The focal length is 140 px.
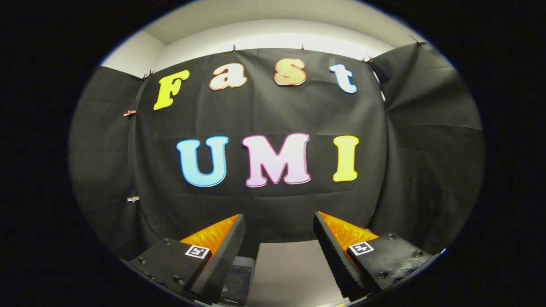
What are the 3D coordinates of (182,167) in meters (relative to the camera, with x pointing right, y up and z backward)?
(-0.442, -0.079, -0.581)

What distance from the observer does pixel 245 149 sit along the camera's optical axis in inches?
23.08

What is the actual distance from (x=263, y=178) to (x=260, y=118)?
289 mm

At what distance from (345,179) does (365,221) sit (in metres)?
0.378

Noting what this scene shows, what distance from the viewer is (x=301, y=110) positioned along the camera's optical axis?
0.584 metres

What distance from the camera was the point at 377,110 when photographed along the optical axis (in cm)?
58.8

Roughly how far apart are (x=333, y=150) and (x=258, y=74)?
1.783 feet

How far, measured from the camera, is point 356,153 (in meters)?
0.598

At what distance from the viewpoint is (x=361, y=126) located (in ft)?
1.930

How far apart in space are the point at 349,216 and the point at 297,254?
35.9cm

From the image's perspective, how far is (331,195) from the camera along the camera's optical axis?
1.920ft

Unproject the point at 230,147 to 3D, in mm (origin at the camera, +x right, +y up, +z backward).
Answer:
(-180, 30, -583)

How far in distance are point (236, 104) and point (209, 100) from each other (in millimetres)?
143

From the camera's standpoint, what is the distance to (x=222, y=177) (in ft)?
1.921

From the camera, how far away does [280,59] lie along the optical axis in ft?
1.889

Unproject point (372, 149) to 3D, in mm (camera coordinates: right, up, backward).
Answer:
(508, 27, -594)

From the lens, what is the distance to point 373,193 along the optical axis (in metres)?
0.597

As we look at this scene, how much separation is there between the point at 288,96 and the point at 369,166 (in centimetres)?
56.4
